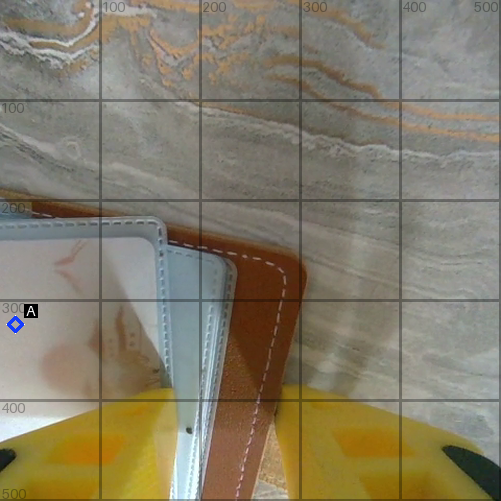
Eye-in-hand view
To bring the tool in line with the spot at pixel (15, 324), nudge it left.
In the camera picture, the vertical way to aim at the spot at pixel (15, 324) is up.
